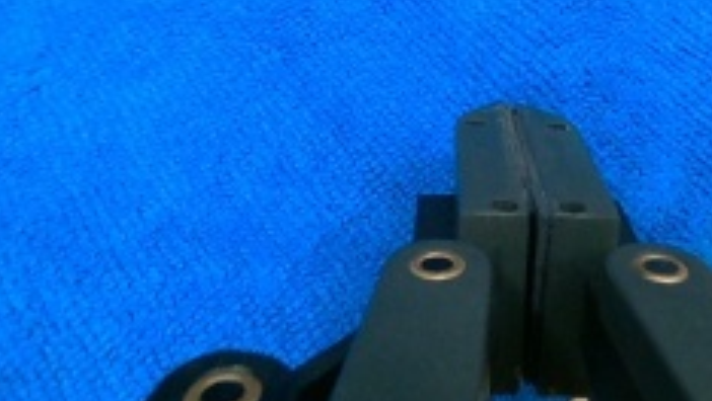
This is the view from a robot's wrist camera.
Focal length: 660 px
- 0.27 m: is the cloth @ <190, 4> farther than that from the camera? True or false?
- false
